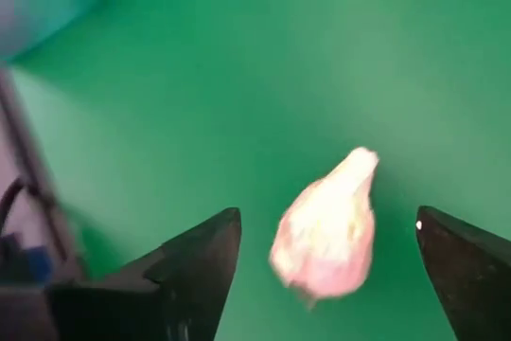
**how to center the jaws on the garlic bulb at (324,241)? left or right, up or down, how much
(Unit: mm)**
You'd go 2 millimeters to the left and 12 millimeters down.

**how far left right up down to get on the teal basket at (31,18)
(Unit: mm)**
167 millimeters to the left and 76 millimeters up.

